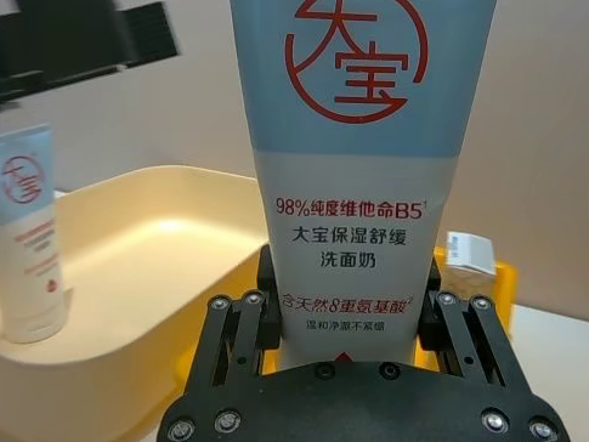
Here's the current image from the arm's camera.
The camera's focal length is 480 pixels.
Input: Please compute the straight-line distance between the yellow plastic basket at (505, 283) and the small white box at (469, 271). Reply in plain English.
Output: The actual distance between the yellow plastic basket at (505, 283) and the small white box at (469, 271) is close to 67 mm.
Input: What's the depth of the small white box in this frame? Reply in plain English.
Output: In camera coordinates, the small white box has a depth of 340 mm.
